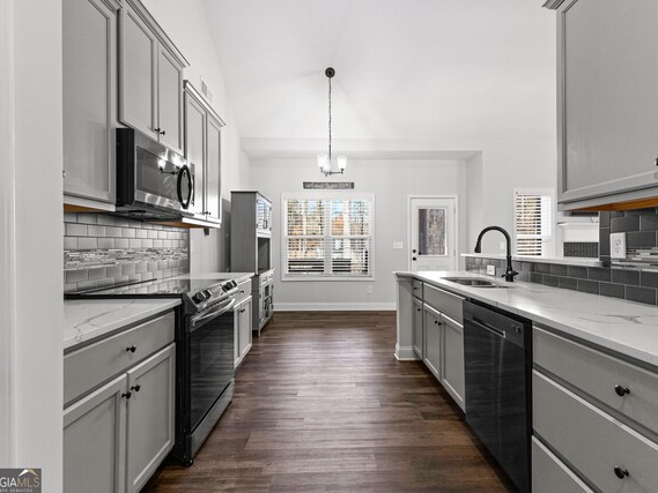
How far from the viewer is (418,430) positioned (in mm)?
2348

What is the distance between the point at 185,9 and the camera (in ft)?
12.5

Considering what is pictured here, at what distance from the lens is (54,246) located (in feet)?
2.93

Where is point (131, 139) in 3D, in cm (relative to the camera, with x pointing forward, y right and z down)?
(196, -103, -56)

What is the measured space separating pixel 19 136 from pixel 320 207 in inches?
238

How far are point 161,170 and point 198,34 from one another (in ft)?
9.12

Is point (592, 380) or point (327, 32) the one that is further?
point (327, 32)

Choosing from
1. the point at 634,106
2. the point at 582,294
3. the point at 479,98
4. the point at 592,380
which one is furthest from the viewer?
the point at 479,98

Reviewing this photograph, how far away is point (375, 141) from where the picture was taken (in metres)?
6.16

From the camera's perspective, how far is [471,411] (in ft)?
7.11

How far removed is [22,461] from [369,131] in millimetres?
5952

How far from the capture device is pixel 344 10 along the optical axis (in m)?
4.39

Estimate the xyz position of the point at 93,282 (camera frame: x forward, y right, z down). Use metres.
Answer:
(2.28, -1.43, 0.22)

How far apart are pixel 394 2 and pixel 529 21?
1631 mm

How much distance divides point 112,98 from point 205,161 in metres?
1.40

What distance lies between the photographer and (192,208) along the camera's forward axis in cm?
289

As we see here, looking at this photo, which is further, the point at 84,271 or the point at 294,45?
the point at 294,45

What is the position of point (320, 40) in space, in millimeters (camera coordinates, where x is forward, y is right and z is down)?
(4777, -100, -2651)

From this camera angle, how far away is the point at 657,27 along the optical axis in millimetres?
1287

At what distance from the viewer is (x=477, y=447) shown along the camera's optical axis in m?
2.14

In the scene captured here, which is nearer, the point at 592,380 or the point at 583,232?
the point at 592,380

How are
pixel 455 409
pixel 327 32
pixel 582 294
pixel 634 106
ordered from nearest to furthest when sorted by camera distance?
1. pixel 634 106
2. pixel 582 294
3. pixel 455 409
4. pixel 327 32

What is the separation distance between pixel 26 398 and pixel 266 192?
6112 millimetres
